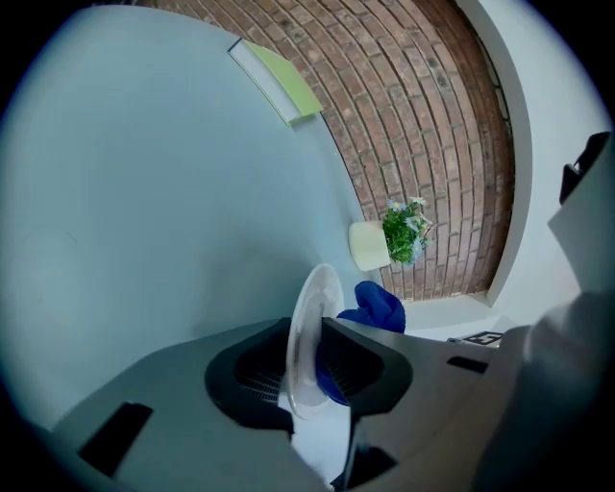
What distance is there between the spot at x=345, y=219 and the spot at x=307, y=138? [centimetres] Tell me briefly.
Close to 19.6 cm.

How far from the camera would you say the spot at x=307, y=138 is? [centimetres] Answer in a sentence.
I'd estimate 25.3 cm.

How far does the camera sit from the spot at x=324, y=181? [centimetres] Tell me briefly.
Maybe 27.5 cm.

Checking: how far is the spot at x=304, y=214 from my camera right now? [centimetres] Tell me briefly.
Roughly 18.8 cm from the viewpoint.

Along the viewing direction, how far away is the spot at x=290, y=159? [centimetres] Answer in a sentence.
I'd say 18.6 cm.

